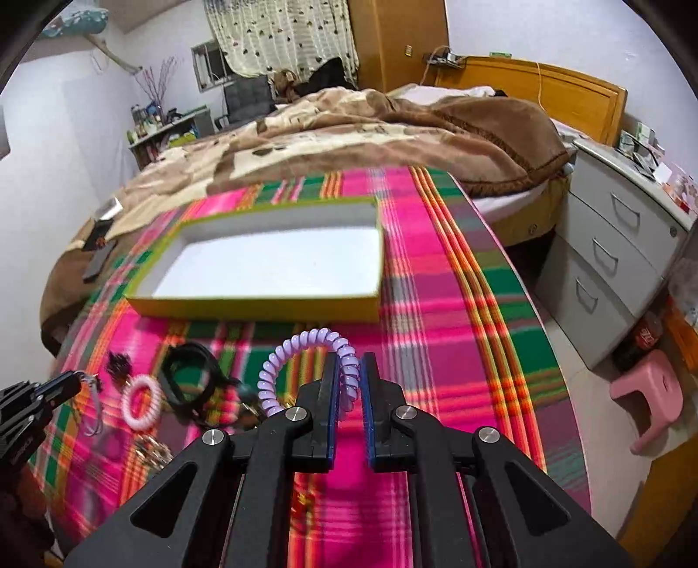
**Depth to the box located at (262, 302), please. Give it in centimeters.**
The depth is 20 centimeters.

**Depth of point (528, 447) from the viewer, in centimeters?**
Roughly 13 centimeters.

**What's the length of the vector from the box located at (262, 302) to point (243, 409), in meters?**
About 0.08 meters, straight-line.

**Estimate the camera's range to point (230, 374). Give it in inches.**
Close to 8 inches.

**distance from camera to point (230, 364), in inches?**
Depth: 8 inches.

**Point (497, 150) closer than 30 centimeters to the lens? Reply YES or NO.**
NO

